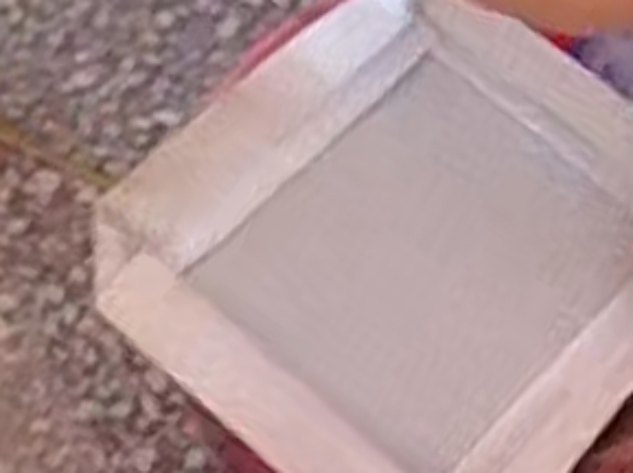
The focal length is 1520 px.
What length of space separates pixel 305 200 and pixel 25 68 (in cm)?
43.6

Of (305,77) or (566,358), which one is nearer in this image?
(566,358)

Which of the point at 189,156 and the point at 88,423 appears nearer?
the point at 189,156

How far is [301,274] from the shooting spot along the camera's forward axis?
0.641 m

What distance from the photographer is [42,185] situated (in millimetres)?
1001

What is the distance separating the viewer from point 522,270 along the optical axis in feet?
2.133

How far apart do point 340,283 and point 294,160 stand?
0.060 meters

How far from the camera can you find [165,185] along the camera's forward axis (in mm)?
641

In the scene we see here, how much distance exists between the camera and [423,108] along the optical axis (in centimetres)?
68.1

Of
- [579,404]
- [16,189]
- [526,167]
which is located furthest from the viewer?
[16,189]

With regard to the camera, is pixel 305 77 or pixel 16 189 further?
pixel 16 189

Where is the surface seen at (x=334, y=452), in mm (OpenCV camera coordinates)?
(7, 84, 587)

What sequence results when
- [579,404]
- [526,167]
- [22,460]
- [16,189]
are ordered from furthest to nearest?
[16,189] > [22,460] > [526,167] > [579,404]

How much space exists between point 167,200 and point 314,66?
0.325 feet

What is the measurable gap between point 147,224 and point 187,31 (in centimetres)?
43.0

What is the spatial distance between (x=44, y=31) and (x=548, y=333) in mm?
535

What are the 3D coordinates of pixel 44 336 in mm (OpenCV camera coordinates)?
(-167, 62, 948)

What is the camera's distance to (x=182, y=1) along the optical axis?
1.050 m

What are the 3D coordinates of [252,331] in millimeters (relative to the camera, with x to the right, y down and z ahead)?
(-25, 38, 613)

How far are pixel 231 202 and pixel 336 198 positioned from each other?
0.155 feet

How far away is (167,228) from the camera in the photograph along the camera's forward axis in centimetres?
63.2

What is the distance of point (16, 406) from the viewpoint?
0.925m

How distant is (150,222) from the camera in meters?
0.632
